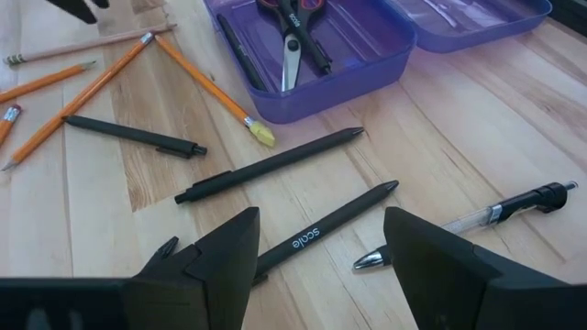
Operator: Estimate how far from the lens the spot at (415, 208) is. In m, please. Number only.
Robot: 0.194
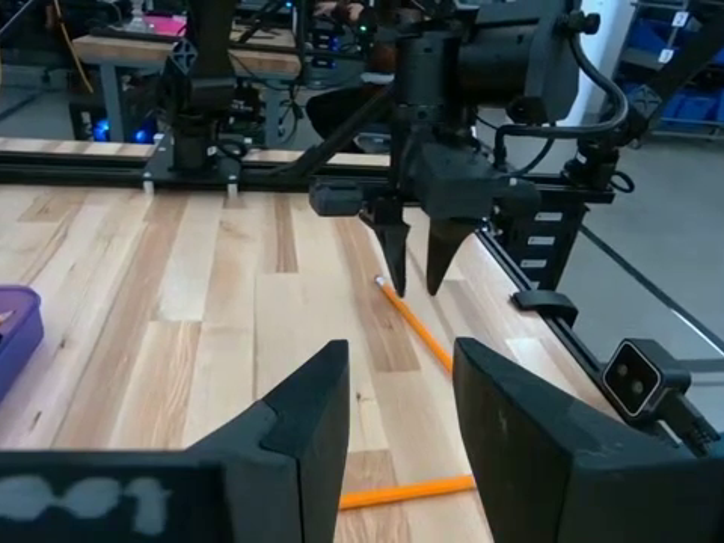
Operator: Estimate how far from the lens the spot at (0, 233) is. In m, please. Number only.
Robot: 0.509
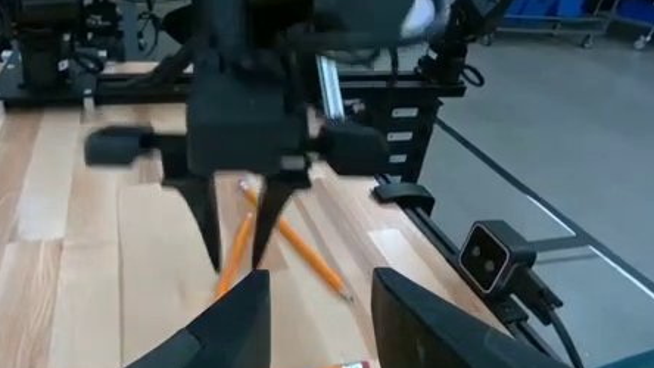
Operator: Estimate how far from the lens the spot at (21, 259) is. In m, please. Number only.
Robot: 0.350
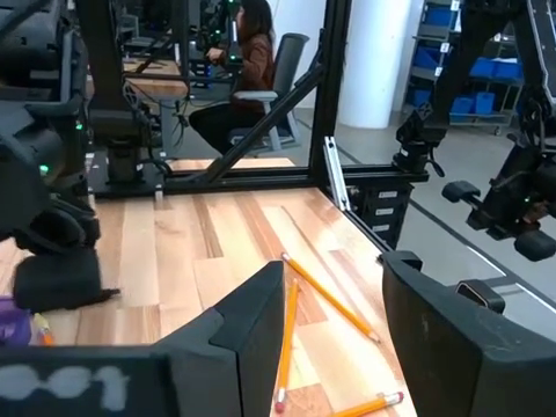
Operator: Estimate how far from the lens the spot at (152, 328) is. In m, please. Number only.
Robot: 0.391
